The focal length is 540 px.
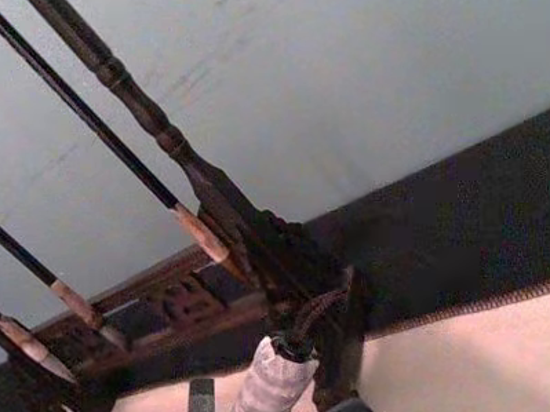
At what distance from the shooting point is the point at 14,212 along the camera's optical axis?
0.572 meters

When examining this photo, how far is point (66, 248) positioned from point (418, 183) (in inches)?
15.26

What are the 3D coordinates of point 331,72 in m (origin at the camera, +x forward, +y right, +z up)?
(0.397, 0.039, 0.095)

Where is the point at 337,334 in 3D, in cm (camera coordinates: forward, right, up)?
(30.1, 3.3, -7.0)

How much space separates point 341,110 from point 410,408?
22.5 cm

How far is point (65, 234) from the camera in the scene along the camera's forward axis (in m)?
0.576

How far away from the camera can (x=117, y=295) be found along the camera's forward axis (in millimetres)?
337

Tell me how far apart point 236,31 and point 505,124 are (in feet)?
0.647

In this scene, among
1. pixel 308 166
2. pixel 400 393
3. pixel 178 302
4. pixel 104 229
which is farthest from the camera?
pixel 104 229

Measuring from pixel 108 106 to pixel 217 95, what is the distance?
102 mm

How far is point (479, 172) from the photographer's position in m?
0.373

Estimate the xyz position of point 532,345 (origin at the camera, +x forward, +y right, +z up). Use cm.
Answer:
(24.9, 11.2, -6.1)

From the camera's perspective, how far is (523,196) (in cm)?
33.0

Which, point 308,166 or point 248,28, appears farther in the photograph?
point 308,166

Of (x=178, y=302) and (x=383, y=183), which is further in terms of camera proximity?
(x=383, y=183)

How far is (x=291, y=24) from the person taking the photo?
1.248 feet

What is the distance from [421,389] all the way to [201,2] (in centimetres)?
28.6

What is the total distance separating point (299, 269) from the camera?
0.969 feet

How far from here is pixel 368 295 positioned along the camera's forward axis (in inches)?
13.70

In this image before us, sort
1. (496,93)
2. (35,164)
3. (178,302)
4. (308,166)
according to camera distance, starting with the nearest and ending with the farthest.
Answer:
(178,302) < (496,93) < (308,166) < (35,164)

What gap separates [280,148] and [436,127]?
4.64 inches

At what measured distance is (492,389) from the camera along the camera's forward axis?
245mm

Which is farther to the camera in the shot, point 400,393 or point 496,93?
point 496,93
